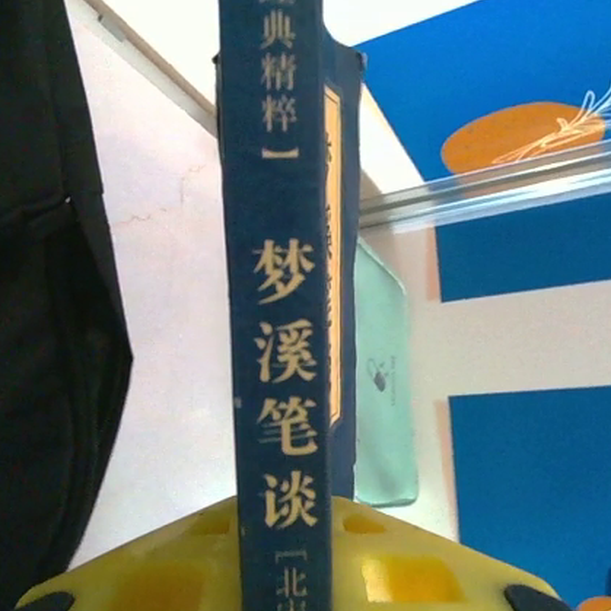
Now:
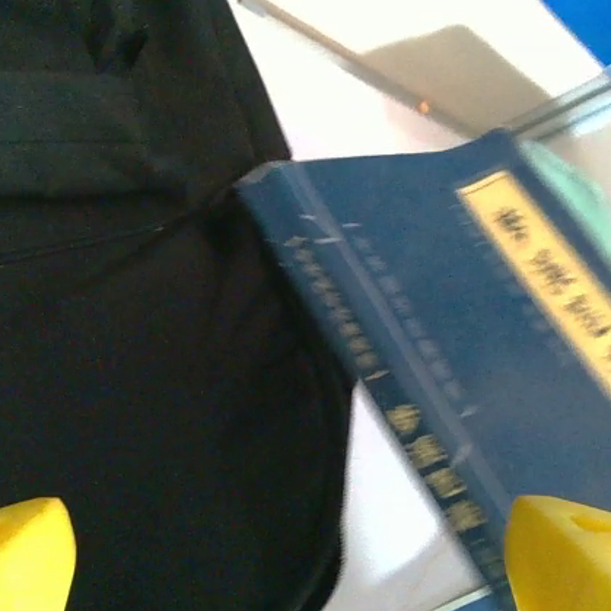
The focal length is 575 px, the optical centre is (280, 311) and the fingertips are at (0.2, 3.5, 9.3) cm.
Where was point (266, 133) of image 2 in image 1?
[81, 162]
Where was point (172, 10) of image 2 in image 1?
[1, 8]
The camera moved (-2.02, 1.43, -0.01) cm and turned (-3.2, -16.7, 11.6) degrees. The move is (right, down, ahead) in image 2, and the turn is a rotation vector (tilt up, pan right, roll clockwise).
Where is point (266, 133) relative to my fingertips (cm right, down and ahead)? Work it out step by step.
Match in image 1: (81, 162)
Lens distortion: small
Corrected for the turn = (81, 162) rotated by (3.2, 16.7, -11.6) degrees = (226, 162)
Disparity in x = 226 - 266 = -40 px
Pixels from centre = 226 - 280 = -54 px
Depth = (focal length * move right - pixels from centre * move ahead) / disparity = (575 * (-2.02) - (-54) * (-0.01)) / (-40) = (-1161.5 - 0.54) / (-40) = -1162.04 / (-40) = 29.1 cm
Right of the camera = (x - centre x) * depth / focal length = (266 - 280) * 29.1 / 575 = -0.7 cm
Down from the camera = (y - centre y) * depth / focal length = (133 - 311) * 29.1 / 575 = -9.0 cm
Offset = (right, down, depth) - fingertips = (-0.7, -9.0, 29.1) - (0.2, 3.5, 9.3) = (-0.9, -12.5, 19.8) cm
Would the fingertips close on that exact spot? no
